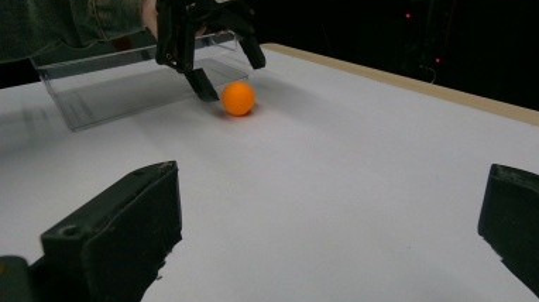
Let me know whether the ball exceeds 20 millimeters in width. Answer yes or no.
=> yes
I'd like the distance from the camera to the ball. I need it in millimetres. Tell me briefly.
=> The depth at the ball is 360 millimeters.
